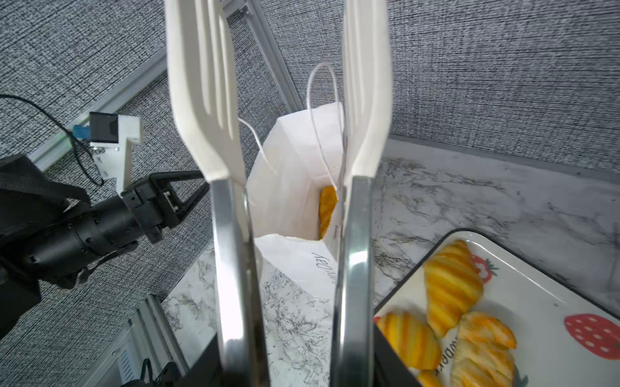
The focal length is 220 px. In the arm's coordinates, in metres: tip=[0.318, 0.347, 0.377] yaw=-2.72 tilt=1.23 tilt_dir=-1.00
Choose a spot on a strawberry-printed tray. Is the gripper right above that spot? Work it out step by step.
Strawberry-printed tray: at (517, 289)
Spot straight below the gripper: (298, 309)
Gap right in the image: about 0.222 m
Gap up in the image: about 0.085 m
Image right, in the arm's axes = (cos(yaw), sin(yaw)) = (cos(-2.72), sin(-2.72)) = (-0.912, -0.409)
Image up, in the arm's axes = (-sin(yaw), cos(yaw)) = (0.409, -0.912)
Move = gap right * image right + gap up * image up = 0.222 * (-0.912, -0.409) + 0.085 * (0.409, -0.912) = (-0.168, -0.168) m
Goal = tip + move = (0.318, 0.347) + (-0.168, -0.168) = (0.150, 0.179) m
Distance to move = sqrt((-0.168)^2 + (-0.168)^2) = 0.238 m
Lined up (within 0.02 m)? 0.238 >= 0.02, so no
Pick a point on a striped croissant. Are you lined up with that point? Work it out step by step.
Striped croissant: at (453, 280)
Spot straight below the gripper: (298, 309)
Gap right in the image: about 0.133 m
Gap up in the image: about 0.096 m
Image right, in the arm's axes = (cos(yaw), sin(yaw)) = (cos(-2.72), sin(-2.72)) = (-0.912, -0.409)
Image up, in the arm's axes = (-sin(yaw), cos(yaw)) = (0.409, -0.912)
Move = gap right * image right + gap up * image up = 0.133 * (-0.912, -0.409) + 0.096 * (0.409, -0.912) = (-0.082, -0.142) m
Goal = tip + move = (0.318, 0.347) + (-0.082, -0.142) = (0.236, 0.205) m
Distance to move = sqrt((-0.082)^2 + (-0.142)^2) = 0.164 m
Lined up (within 0.02 m)? 0.164 >= 0.02, so no
